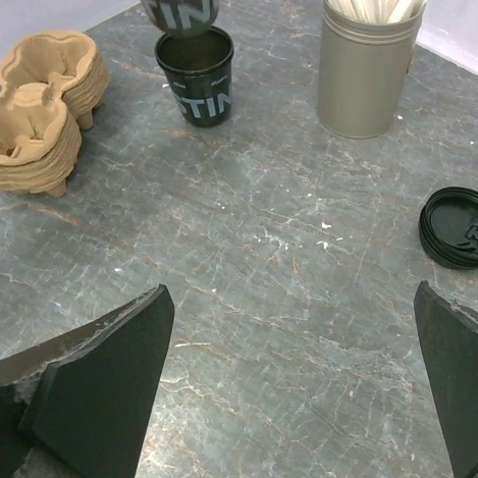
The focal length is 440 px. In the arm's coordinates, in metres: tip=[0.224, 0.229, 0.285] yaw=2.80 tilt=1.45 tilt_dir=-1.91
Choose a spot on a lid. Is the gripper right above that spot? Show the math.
Lid: at (466, 231)
Going straight down, the gripper lands at: (289, 434)
Error right in the image ≈ 0.185 m
Error up in the image ≈ 0.196 m
Image right, in the arm's axes = (cos(yaw), sin(yaw)) = (cos(2.80), sin(2.80)) = (-0.942, 0.335)
Image up, in the arm's axes = (-sin(yaw), cos(yaw)) = (-0.335, -0.942)
Move = error right · image right + error up · image up = 0.185 · (-0.942, 0.335) + 0.196 · (-0.335, -0.942) = (-0.240, -0.123) m
Target = tip + move = (0.224, 0.229) + (-0.240, -0.123) = (-0.016, 0.106) m
Distance to move = √((-0.240)² + (-0.123)²) = 0.270 m
Lined up (within 0.02 m)? 0.270 ≥ 0.02, so no
